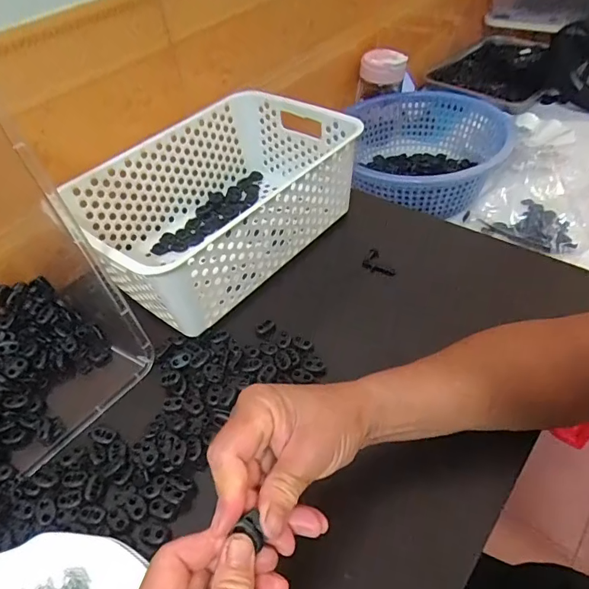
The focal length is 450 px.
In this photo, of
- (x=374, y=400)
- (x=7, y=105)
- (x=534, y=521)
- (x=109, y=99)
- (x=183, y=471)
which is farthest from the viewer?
(x=534, y=521)

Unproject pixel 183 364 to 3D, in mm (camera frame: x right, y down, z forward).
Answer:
(-105, 66, 433)

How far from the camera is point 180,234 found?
0.588 metres

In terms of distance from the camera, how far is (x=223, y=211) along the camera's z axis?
1.992 feet

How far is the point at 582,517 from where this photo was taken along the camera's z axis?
3.274 ft

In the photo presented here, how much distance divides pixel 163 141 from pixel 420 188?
0.340m

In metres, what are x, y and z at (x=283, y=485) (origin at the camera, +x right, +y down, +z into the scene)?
(-0.006, 0.105, 0.250)

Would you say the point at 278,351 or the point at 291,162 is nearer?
the point at 278,351

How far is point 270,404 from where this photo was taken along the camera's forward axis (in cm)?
26.7

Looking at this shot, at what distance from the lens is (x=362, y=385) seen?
0.296 metres

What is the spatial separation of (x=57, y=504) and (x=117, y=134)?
15.55 inches

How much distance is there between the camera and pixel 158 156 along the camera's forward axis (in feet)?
1.815

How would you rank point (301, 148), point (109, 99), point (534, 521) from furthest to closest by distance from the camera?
point (534, 521) → point (301, 148) → point (109, 99)

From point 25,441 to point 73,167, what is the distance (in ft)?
0.925

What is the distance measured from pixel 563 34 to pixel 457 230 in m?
0.540

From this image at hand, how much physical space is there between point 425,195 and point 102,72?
0.430 meters

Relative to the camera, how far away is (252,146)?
0.645m

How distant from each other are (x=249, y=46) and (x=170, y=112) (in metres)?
0.255

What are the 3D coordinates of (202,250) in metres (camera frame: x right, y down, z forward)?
(-0.079, -0.038, 0.395)

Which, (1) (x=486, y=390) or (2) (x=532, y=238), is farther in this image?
(2) (x=532, y=238)

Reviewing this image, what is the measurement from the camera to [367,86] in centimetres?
80.0

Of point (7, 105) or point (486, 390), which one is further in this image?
point (7, 105)

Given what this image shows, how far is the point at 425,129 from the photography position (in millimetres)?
802
